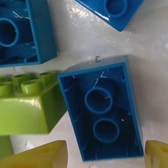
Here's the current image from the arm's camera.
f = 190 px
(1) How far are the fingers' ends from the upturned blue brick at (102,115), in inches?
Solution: 0.7 in.
